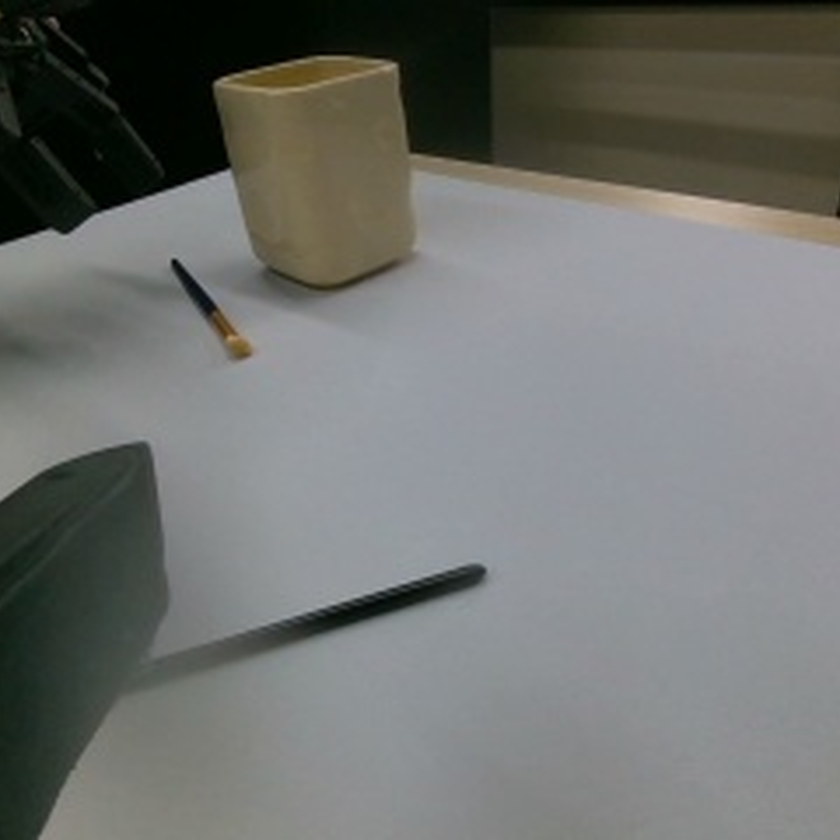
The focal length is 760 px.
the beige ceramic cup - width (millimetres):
100
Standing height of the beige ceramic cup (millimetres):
109
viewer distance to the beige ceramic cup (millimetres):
391
